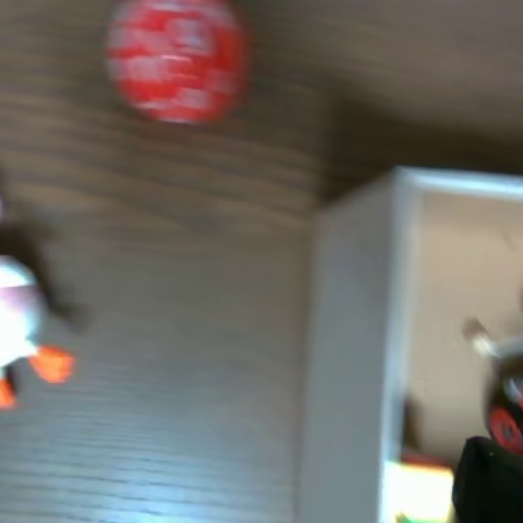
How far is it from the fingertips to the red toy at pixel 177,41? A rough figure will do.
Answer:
Around 19 cm
